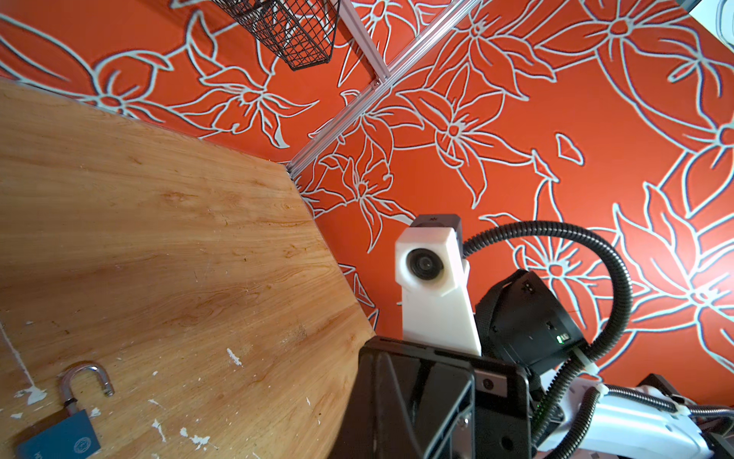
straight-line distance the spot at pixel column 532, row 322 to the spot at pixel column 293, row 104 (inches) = 26.1
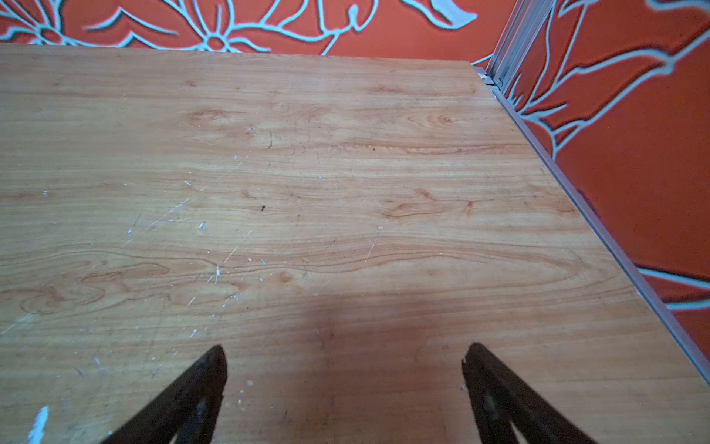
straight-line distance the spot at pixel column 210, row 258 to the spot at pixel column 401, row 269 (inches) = 5.5
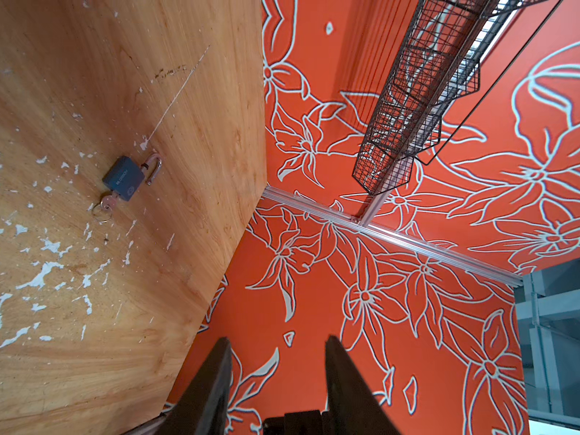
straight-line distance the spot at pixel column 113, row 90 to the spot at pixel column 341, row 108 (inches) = 19.9
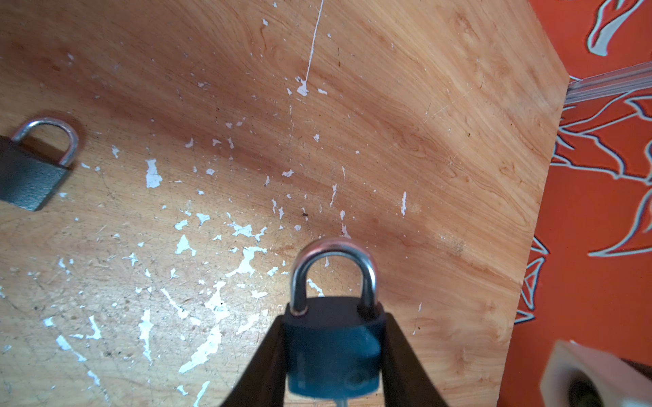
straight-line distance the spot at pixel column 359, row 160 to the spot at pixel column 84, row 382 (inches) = 10.7
